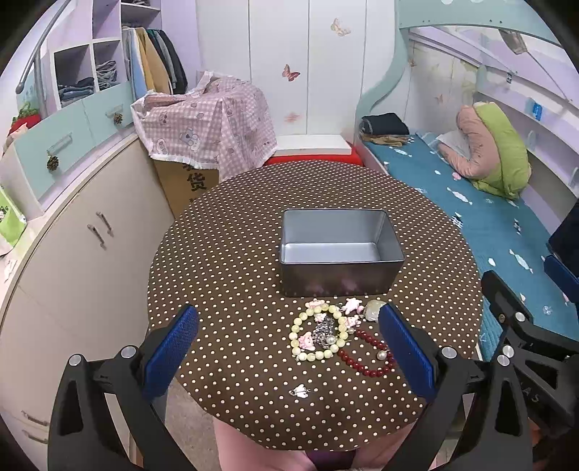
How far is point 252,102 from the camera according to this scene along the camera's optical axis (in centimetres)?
109.7

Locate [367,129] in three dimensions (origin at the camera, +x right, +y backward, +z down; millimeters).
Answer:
(528, -1333, -776)

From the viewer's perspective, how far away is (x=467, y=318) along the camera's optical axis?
232 mm

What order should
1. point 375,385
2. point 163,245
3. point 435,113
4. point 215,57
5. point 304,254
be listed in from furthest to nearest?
point 435,113, point 215,57, point 163,245, point 304,254, point 375,385

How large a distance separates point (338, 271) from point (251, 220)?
0.675 ft

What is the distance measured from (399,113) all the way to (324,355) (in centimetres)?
186.1

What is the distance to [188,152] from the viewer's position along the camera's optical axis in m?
0.883

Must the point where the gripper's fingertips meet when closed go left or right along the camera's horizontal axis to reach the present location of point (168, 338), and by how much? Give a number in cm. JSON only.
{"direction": "left", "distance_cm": 4.9}

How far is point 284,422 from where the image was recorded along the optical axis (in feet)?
0.571

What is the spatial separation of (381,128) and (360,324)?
1.474 meters

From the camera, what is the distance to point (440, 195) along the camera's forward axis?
0.942m

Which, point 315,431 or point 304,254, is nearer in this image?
point 315,431

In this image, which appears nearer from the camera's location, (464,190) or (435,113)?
(464,190)

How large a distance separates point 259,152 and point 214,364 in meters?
1.282

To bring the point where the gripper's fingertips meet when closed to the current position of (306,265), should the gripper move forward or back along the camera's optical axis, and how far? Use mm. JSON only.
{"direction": "forward", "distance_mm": 106}

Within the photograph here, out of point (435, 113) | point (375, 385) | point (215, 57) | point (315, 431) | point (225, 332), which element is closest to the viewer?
point (315, 431)

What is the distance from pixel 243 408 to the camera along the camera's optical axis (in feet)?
0.606

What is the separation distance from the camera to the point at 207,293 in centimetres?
28.9

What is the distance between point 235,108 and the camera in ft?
2.903

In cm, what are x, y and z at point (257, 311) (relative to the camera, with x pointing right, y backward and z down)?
(-4.1, -27.1, 8.6)

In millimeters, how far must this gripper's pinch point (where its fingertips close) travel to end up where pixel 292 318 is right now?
144

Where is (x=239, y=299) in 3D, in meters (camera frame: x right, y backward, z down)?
(-0.067, -0.283, 0.074)

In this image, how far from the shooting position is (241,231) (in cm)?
37.3

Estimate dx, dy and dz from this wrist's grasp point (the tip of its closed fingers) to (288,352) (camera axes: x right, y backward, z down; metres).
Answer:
(-0.002, -0.101, 0.089)

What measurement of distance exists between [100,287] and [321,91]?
1.735m

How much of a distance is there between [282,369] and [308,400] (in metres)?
0.047
